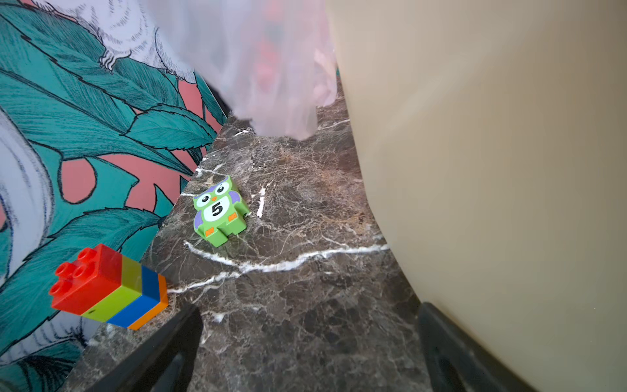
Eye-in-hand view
To get my fingers lined up with the red-blue-yellow block, which way and how far do I move sideways? Report lengths in m. Digits only. Positive means right.
-0.144
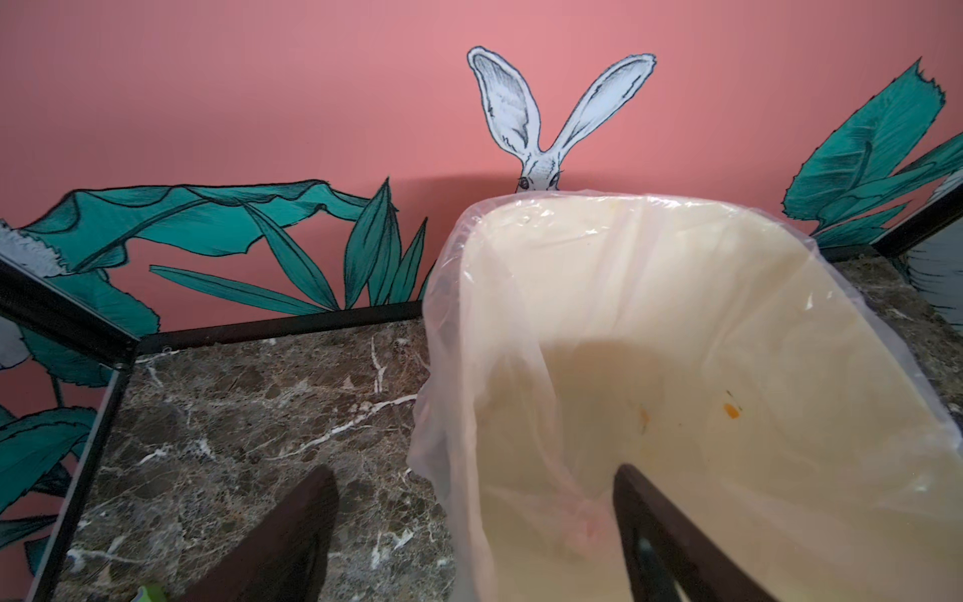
To get my fingers lined up with the lined cream bin located at (677, 339), which way and how far do I move sideways? Report lengths in m. Digits only. Use signs: + is right.
+0.177
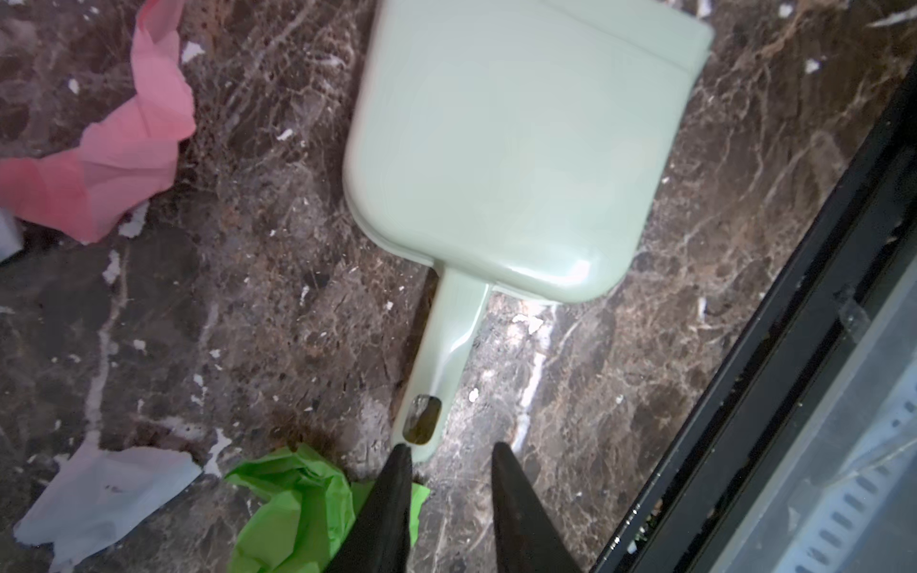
To get my fingers lined up with the pale green dustpan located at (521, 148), which way and how far do I move sideways? Report lengths in m. Digits only. Positive means right.
+0.026
